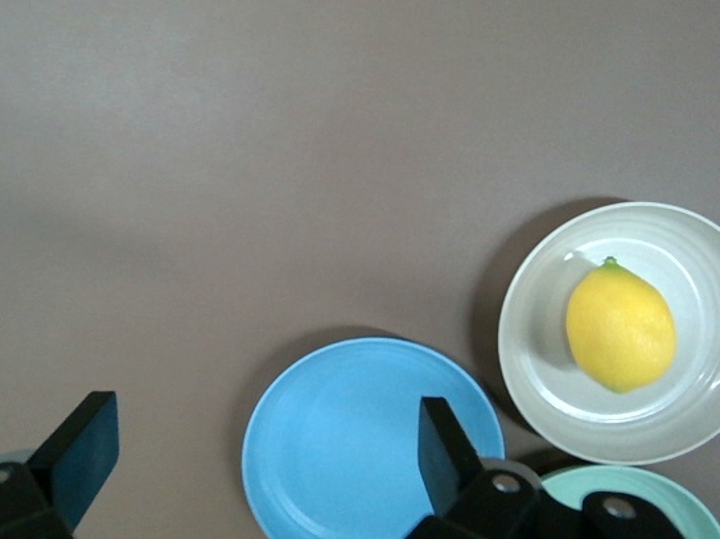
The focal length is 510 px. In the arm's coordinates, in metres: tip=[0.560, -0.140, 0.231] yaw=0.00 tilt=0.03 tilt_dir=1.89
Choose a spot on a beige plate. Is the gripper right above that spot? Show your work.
Beige plate: pixel (682, 256)
Where the gripper would land: (291, 290)
Error right in the image ≈ 0.294 m
Error up in the image ≈ 0.022 m
Image right, in the arm's axes = (cos(yaw), sin(yaw)) = (cos(0.00), sin(0.00)) = (1.000, 0.000)
Image up, in the arm's axes = (-sin(yaw), cos(yaw)) = (0.000, 1.000)
Move = error right × image right + error up × image up = 0.294 × (1.000, 0.000) + 0.022 × (0.000, 1.000) = (0.294, 0.022) m
New position = tip + move = (0.560, -0.140) + (0.294, 0.022) = (0.854, -0.118) m
Length of the move = √(0.294² + 0.022²) = 0.295 m
Lined up (within 0.02 m)? 0.295 ≥ 0.02, so no
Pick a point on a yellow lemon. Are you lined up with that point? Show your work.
Yellow lemon: pixel (620, 326)
Where the gripper would land: (291, 290)
Error right in the image ≈ 0.216 m
Error up in the image ≈ -0.016 m
Image right, in the arm's axes = (cos(yaw), sin(yaw)) = (cos(0.00), sin(0.00)) = (1.000, 0.000)
Image up, in the arm's axes = (-sin(yaw), cos(yaw)) = (0.000, 1.000)
Move = error right × image right + error up × image up = 0.216 × (1.000, 0.000) + (-0.016) × (0.000, 1.000) = (0.216, -0.016) m
New position = tip + move = (0.560, -0.140) + (0.216, -0.016) = (0.776, -0.156) m
Length of the move = √(0.216² + (-0.016)²) = 0.217 m
Lined up (within 0.02 m)? 0.217 ≥ 0.02, so no
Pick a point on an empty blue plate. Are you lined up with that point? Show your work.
Empty blue plate: pixel (365, 439)
Where the gripper would land: (291, 290)
Error right in the image ≈ 0.056 m
Error up in the image ≈ -0.120 m
Image right, in the arm's axes = (cos(yaw), sin(yaw)) = (cos(0.00), sin(0.00)) = (1.000, 0.000)
Image up, in the arm's axes = (-sin(yaw), cos(yaw)) = (0.000, 1.000)
Move = error right × image right + error up × image up = 0.056 × (1.000, 0.000) + (-0.120) × (0.000, 1.000) = (0.056, -0.120) m
New position = tip + move = (0.560, -0.140) + (0.056, -0.120) = (0.616, -0.260) m
Length of the move = √(0.056² + (-0.120)²) = 0.132 m
Lined up (within 0.02 m)? 0.132 ≥ 0.02, so no
